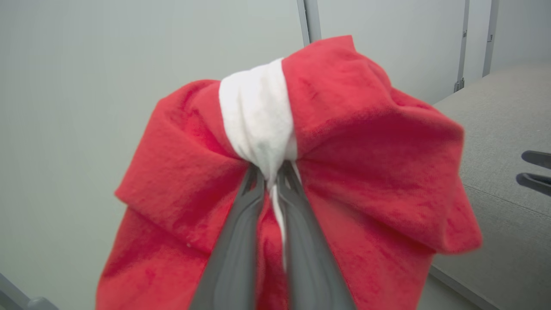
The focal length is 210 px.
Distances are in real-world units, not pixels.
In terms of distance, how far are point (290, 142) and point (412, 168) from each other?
0.153 feet

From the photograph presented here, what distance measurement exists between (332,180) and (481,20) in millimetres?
1577

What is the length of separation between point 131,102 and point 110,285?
514mm

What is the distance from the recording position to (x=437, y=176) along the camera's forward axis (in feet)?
0.25

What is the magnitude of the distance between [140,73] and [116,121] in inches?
5.00

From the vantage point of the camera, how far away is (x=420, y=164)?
7.7cm

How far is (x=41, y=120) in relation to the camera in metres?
0.42

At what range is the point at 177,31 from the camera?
502 millimetres

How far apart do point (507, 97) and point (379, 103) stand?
792 mm

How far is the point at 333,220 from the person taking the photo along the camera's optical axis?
0.08 metres

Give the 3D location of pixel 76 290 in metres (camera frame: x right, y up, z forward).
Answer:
(-0.546, -0.394, 0.538)

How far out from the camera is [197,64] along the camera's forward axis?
0.55m

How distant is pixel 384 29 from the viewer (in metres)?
0.84

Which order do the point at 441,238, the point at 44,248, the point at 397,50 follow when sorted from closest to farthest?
the point at 441,238 → the point at 44,248 → the point at 397,50

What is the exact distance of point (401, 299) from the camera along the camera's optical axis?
0.08m

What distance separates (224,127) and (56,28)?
1.851 ft

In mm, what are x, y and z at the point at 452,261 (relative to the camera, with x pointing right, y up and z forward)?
(359, -232, 408)

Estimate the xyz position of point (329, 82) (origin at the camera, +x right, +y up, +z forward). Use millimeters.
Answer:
(22, 26, 83)

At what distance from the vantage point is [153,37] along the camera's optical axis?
48.1 cm

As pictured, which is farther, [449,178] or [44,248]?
[44,248]

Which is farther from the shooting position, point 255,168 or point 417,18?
point 417,18

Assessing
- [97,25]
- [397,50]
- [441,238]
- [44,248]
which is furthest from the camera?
[397,50]
